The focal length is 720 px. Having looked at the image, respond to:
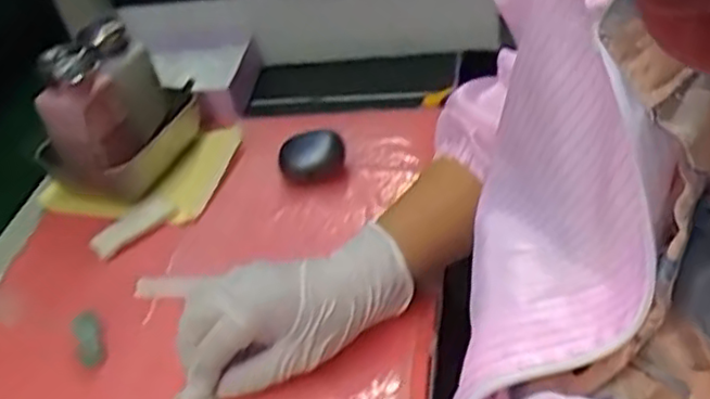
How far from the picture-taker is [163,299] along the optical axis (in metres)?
0.517

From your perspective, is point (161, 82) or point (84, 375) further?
point (161, 82)

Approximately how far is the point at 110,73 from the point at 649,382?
0.473 meters

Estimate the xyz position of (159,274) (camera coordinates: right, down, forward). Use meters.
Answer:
(-0.148, 0.057, 0.542)

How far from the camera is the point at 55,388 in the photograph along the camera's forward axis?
47.5 cm

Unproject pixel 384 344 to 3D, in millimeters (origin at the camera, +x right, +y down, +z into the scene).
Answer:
(19, 92, 457)

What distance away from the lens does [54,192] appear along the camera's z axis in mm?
621

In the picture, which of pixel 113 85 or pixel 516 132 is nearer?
pixel 516 132

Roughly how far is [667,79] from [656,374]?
104mm

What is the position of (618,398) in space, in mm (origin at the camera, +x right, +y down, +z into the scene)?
(91, 69, 247)

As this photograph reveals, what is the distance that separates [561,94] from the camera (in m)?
0.287

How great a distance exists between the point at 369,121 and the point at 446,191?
0.608ft

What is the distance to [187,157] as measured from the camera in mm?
649

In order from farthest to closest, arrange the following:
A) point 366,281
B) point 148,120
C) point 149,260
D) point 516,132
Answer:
1. point 148,120
2. point 149,260
3. point 366,281
4. point 516,132

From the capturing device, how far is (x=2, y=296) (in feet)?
1.793

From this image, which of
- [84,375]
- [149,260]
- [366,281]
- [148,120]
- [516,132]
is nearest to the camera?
[516,132]

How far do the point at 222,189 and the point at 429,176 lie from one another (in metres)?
0.205

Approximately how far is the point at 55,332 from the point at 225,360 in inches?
6.02

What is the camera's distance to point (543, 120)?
0.978 feet

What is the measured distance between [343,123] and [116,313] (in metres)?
0.256

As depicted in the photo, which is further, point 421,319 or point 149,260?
point 149,260

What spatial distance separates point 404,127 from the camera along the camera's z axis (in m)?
0.665

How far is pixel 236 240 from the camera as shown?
572mm
